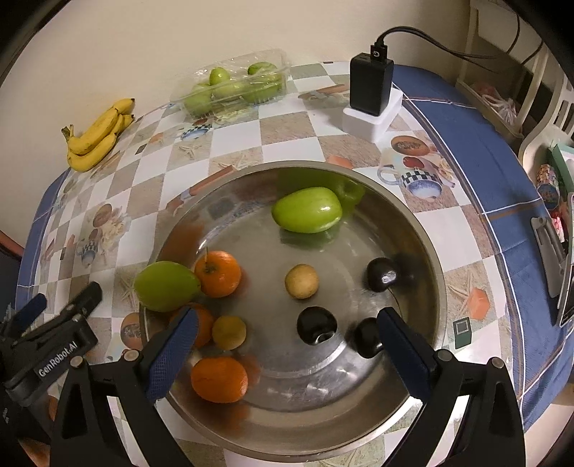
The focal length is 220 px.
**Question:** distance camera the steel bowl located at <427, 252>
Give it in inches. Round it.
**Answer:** 5 inches

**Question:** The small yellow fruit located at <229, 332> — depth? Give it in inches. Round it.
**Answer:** 6 inches

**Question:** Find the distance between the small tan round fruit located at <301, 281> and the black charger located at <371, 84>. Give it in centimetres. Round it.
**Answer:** 20 centimetres

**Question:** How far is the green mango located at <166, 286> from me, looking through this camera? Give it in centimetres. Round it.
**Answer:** 13 centimetres

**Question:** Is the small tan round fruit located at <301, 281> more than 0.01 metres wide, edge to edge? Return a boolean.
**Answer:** True

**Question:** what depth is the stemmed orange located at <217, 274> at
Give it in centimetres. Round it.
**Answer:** 15 centimetres

